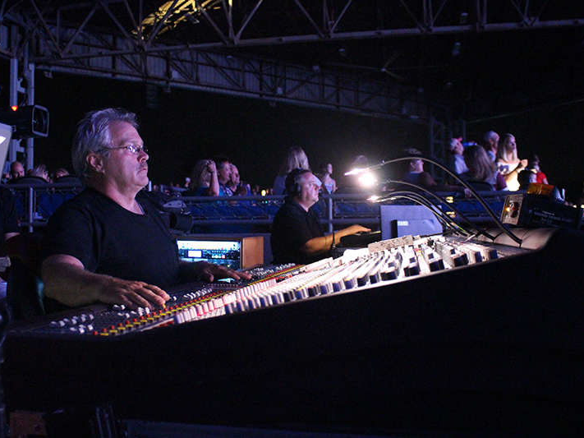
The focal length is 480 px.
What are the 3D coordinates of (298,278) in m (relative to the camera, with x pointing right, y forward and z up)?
(0.02, 1.37, -0.17)

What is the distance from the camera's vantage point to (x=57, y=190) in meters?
5.57

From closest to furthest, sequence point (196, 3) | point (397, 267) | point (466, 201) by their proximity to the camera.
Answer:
point (397, 267)
point (466, 201)
point (196, 3)

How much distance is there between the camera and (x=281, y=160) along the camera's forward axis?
1291 centimetres

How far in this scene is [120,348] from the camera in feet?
2.42

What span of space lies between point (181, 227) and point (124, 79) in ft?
26.2

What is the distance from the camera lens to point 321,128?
43.4 ft

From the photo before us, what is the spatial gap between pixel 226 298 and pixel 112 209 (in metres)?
0.88

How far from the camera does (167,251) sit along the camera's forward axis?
1912 mm

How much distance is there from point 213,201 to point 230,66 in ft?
20.1

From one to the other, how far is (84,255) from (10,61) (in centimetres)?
797

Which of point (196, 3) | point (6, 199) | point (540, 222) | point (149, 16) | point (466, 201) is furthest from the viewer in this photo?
point (149, 16)

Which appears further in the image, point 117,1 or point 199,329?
point 117,1

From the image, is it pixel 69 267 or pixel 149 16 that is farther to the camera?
pixel 149 16

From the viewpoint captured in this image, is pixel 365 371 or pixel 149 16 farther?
pixel 149 16

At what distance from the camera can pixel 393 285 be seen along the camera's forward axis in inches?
27.2

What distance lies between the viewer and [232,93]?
10648 millimetres

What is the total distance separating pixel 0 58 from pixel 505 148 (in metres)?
8.04

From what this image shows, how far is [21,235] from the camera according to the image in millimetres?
1680

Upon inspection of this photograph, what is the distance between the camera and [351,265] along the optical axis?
1344 mm

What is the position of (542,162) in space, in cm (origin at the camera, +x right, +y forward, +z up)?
(629, 1227, 142)

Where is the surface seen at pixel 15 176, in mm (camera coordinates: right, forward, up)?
(-3989, 6834, 615)

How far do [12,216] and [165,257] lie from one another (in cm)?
208
